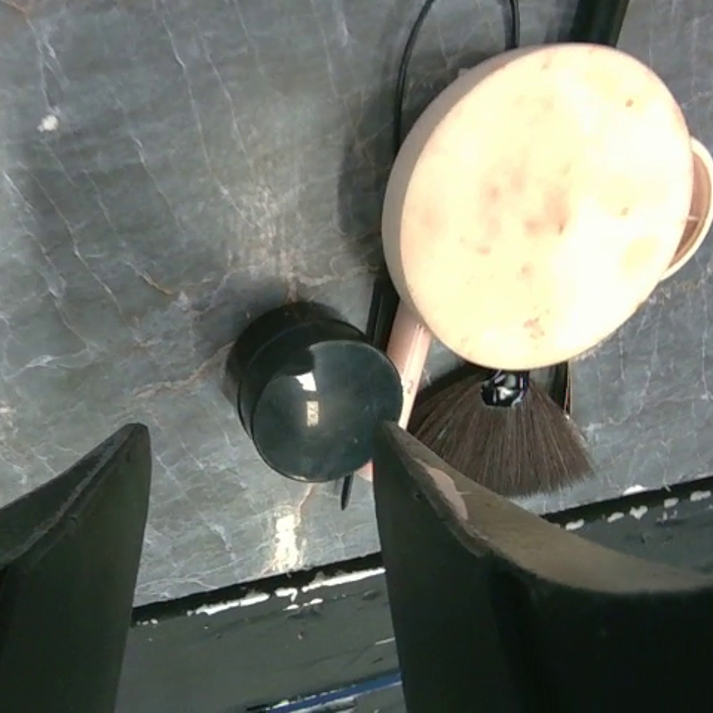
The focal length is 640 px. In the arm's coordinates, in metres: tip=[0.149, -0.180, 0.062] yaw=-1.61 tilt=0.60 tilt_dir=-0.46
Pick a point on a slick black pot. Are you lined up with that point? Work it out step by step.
Slick black pot: at (315, 389)
Where the gripper would land, going straight down: (213, 362)
Gap right in the picture: about 0.021 m
Gap up in the picture: about 0.001 m
Picture right, in the arm's axes = (cos(yaw), sin(yaw)) = (cos(-1.61), sin(-1.61)) = (-0.039, -0.999)
Picture up, in the arm's axes = (-sin(yaw), cos(yaw)) = (0.999, -0.039)
Move = gap right * picture right + gap up * picture up = 0.021 * (-0.039, -0.999) + 0.001 * (0.999, -0.039) = (0.000, -0.021) m
Goal = tip + move = (0.149, -0.180) + (0.000, -0.021) = (0.149, -0.201) m
Distance to move = sqrt(0.000^2 + (-0.021)^2) = 0.021 m
Lined up (within 0.02 m)? 0.021 >= 0.02, so no
